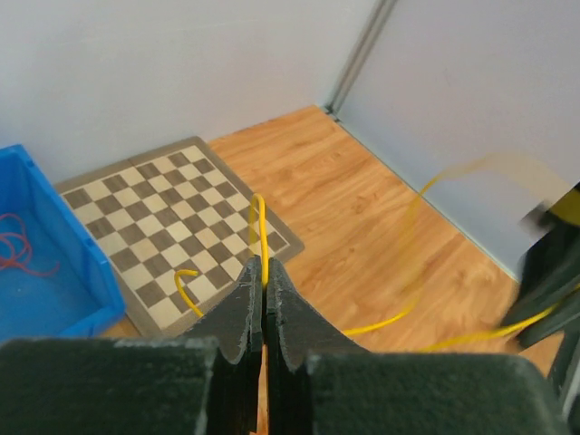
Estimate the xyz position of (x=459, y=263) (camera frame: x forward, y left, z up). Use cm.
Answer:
(77.9, -32.7, -8.9)

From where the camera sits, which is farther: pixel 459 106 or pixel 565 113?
pixel 459 106

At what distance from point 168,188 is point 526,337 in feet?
1.756

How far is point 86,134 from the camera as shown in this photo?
52.9cm

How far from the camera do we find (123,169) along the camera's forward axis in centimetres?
60.6

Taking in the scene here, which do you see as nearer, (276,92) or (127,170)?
(127,170)

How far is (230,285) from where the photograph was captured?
54.6 cm

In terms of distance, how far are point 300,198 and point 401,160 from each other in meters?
0.349

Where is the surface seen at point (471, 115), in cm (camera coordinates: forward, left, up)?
(81.7, -36.8, 20.8)

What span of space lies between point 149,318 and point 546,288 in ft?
1.384

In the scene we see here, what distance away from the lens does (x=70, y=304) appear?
472mm

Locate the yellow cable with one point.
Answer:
(261,227)

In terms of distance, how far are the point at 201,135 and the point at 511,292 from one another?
668 millimetres

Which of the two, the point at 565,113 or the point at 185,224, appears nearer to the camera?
the point at 185,224

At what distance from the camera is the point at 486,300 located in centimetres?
74.1

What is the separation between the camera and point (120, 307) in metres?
0.440

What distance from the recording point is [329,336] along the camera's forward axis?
3.14 inches

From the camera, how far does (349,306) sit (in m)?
0.626
